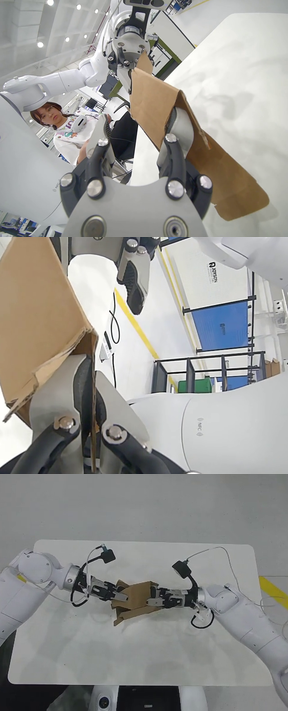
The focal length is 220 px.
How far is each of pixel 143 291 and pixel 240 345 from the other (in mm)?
4619

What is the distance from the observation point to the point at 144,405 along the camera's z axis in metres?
0.601

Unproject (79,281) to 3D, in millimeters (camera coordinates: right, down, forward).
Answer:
(-134, -157, 455)

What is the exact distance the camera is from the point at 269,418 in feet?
1.343

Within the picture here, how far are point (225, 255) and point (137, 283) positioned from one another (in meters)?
0.307

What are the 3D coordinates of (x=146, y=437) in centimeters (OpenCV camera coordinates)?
(0.1, 3.3, 8.8)

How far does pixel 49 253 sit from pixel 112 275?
0.516 metres

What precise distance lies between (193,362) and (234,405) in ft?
8.732

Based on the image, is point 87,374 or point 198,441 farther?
point 198,441

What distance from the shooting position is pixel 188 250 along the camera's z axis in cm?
346.0

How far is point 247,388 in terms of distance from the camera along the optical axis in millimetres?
491

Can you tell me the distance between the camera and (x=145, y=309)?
2.569 meters

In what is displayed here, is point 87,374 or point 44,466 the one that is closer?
point 44,466

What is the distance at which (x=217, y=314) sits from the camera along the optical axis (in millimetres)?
4084

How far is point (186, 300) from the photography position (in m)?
4.089

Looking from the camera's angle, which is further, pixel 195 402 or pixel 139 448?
pixel 195 402

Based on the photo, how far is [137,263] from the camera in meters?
0.160

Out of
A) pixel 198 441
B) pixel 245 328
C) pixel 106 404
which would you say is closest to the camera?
pixel 106 404

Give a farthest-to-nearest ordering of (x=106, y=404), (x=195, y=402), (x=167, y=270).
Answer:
(x=167, y=270)
(x=195, y=402)
(x=106, y=404)

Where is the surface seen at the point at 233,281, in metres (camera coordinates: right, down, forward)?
(1.345, -1.117, 3.749)

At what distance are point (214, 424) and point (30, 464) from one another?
1.486ft

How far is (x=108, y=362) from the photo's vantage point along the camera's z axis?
1.667 m

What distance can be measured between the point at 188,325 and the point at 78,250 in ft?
13.654
